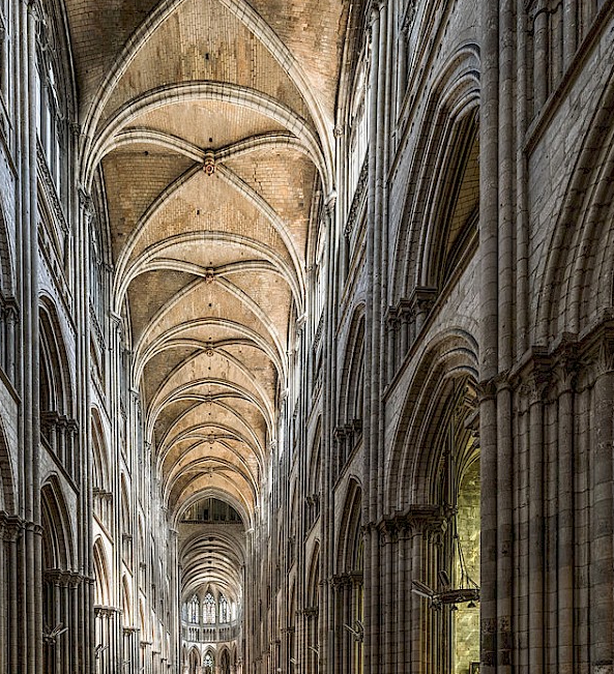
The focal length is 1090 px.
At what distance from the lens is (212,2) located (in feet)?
106

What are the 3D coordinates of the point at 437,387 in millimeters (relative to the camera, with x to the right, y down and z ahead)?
(2435, 961, 20852)

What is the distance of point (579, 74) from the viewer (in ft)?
40.3

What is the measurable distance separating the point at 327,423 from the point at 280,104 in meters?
10.5

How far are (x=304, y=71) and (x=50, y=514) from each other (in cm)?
1509

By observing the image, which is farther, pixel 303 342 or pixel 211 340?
pixel 211 340

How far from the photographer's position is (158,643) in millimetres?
67424

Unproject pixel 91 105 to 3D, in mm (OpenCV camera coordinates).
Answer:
(-6766, -7280, 33857)

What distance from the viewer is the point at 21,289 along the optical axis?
23.3 meters

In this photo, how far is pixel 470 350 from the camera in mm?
17436

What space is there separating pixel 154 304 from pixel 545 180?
39406 mm

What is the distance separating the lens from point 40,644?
80.3ft

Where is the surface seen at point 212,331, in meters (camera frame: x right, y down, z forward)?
(-5.01, -0.27, 57.45)

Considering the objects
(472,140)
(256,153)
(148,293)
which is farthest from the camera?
(148,293)

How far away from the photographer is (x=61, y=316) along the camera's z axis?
29.0 m

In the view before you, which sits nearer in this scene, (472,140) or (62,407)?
(472,140)

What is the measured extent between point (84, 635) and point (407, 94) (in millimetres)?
20285

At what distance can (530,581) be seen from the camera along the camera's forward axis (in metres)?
13.1

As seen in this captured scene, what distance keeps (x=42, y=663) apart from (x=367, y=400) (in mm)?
9901

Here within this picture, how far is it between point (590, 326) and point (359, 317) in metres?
17.0

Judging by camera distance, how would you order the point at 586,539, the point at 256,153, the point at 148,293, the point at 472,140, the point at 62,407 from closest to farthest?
the point at 586,539, the point at 472,140, the point at 62,407, the point at 256,153, the point at 148,293

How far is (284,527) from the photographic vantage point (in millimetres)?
51858

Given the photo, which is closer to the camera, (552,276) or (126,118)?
(552,276)
